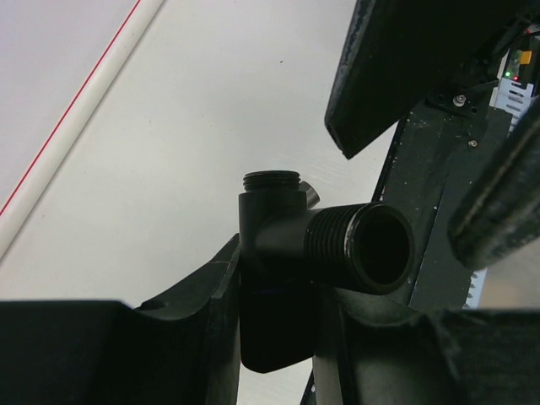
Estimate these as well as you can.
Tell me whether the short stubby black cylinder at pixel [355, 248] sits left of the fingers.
no
